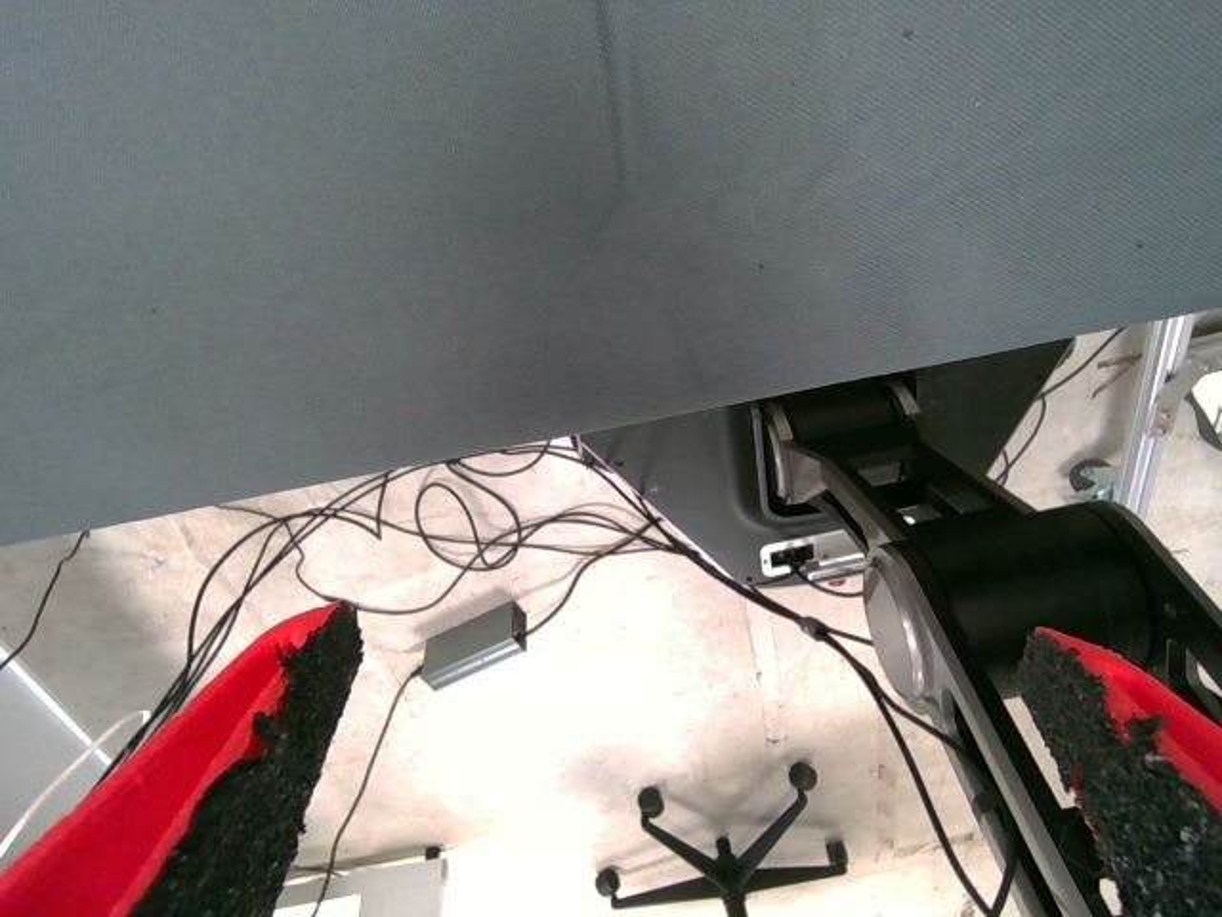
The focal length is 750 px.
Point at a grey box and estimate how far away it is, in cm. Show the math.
Pixel: (489, 639)
Edge pixels: (422, 667), (524, 623)
Size in pixels = sqrt((524 - 422)^2 + (667 - 623)^2) = 111 px
Real size ≈ 22.4 cm
Distance = focal length * real size / size in pixels = 750 * 22.4 / 111 = 151.4 cm
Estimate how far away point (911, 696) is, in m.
0.522
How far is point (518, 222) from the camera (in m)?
0.189
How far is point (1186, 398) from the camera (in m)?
1.260
